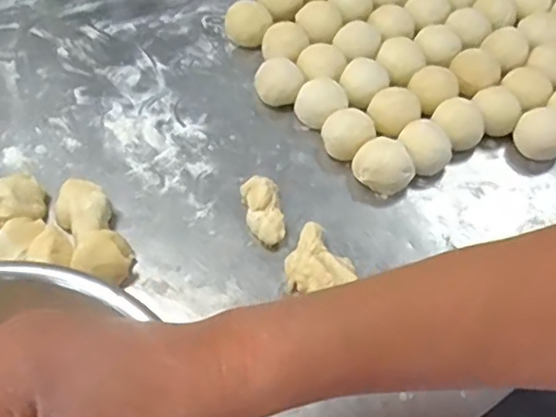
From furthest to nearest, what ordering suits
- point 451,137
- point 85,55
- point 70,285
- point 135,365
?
point 85,55 > point 451,137 > point 70,285 > point 135,365

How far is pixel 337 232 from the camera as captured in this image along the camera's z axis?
0.502 m

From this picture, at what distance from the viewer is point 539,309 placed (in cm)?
27.6

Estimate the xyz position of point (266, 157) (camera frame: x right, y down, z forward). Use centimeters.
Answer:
(-1.0, -4.5, 53.9)

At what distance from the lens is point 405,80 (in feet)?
1.838

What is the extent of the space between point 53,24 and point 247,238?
1.039 ft

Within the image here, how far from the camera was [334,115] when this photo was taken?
20.95 inches

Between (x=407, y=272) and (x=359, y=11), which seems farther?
(x=359, y=11)

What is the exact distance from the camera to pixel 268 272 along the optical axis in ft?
1.583

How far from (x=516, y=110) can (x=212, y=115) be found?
0.276 meters

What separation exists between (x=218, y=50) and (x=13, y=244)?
27.0 cm

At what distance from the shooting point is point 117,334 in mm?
264

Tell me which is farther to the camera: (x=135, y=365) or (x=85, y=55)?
(x=85, y=55)

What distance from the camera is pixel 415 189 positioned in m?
0.526

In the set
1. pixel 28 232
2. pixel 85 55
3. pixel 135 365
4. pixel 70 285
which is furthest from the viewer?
pixel 85 55

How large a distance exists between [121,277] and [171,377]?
0.221 metres

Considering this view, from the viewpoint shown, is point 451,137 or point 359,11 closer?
point 451,137

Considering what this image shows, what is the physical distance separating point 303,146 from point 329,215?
0.243 feet

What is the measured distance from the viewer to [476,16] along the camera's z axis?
1.964 ft

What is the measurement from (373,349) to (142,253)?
0.864 feet

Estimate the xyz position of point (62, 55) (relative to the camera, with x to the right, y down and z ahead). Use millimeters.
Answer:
(-209, -149, 600)

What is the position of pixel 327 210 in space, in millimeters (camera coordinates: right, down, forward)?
(42, 2, 513)

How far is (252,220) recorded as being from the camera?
0.491 meters
